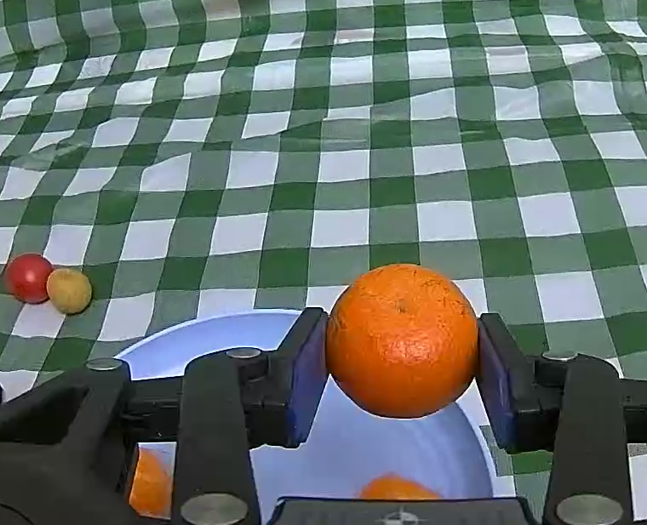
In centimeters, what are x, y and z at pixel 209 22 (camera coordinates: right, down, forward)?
(-10.9, -21.6, 55.1)

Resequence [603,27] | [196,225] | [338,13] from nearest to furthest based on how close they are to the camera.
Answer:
[196,225] → [603,27] → [338,13]

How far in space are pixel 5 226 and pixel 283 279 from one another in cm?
21.6

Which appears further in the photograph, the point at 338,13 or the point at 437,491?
the point at 338,13

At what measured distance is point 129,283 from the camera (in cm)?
36.9

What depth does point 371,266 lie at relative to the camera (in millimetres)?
347

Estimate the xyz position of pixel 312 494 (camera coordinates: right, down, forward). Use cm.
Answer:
(-0.7, 9.8, 25.6)

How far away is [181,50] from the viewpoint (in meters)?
0.548

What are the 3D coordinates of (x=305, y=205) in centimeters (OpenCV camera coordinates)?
(-1.1, -3.5, 39.0)

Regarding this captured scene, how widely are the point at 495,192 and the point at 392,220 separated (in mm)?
67

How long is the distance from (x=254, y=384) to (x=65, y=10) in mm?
568

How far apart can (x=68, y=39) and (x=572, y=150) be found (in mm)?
473

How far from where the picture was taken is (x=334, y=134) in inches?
17.01

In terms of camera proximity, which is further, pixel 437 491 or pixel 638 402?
pixel 437 491

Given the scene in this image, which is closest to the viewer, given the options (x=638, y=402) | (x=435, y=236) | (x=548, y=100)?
(x=638, y=402)

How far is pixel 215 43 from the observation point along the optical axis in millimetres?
549

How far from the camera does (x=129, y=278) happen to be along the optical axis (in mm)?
372

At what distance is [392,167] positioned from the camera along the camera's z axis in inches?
15.91

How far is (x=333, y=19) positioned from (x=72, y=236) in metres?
0.301

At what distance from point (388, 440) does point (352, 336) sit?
0.527 ft

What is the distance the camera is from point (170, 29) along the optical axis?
55.5 centimetres

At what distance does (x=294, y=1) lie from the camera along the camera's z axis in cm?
53.6

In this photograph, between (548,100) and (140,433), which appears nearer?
(140,433)
